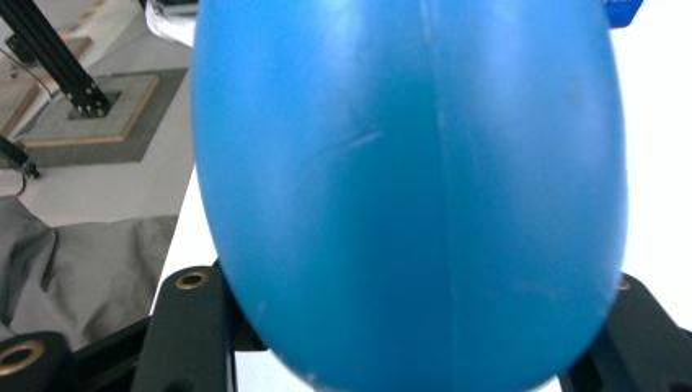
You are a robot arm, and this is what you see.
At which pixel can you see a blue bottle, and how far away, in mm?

(408, 188), 47 mm

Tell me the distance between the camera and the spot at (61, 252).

331 mm

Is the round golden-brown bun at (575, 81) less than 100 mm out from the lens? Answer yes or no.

This photo doesn't show any round golden-brown bun.

